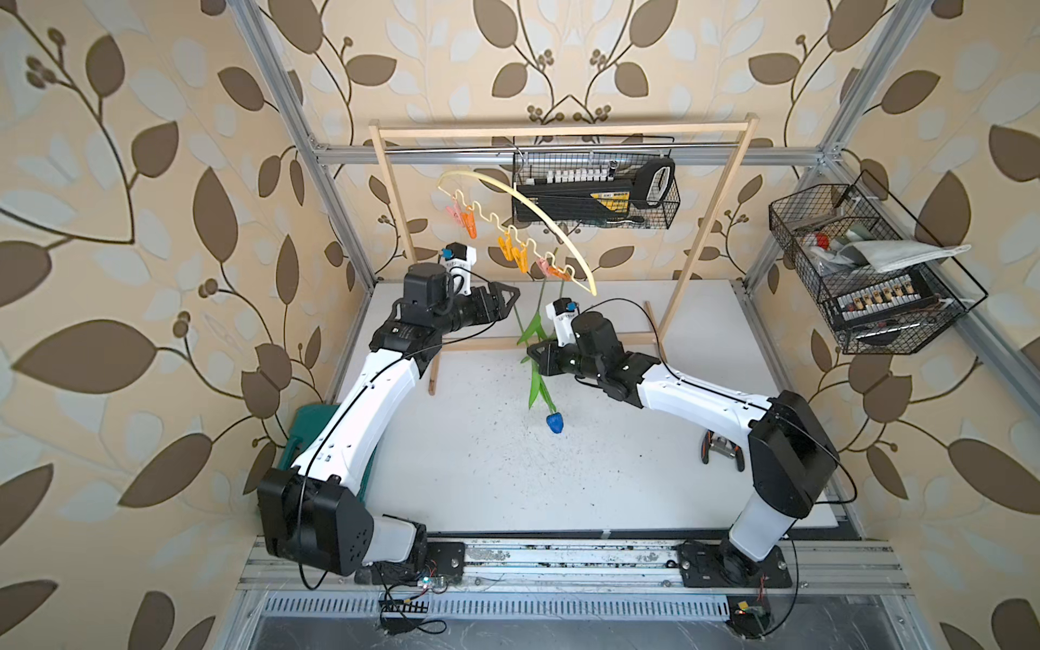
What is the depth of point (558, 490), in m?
0.85
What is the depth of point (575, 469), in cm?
87.6
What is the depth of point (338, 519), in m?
0.40
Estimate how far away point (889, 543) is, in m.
0.78
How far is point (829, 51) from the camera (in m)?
0.78
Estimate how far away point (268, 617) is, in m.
0.70
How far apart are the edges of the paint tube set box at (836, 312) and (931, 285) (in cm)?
13.2
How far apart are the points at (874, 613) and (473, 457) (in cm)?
79.6
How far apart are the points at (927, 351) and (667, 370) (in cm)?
47.9
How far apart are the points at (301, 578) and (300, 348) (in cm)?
65.2
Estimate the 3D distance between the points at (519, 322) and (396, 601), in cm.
57.3
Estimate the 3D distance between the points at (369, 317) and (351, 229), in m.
0.25
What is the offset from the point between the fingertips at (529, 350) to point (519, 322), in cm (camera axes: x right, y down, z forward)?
-2.1, -5.8, 1.5
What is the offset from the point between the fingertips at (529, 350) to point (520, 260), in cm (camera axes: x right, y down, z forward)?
-1.9, -18.8, -1.6
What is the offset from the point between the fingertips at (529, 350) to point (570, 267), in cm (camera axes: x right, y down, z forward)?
7.8, -16.2, -8.9
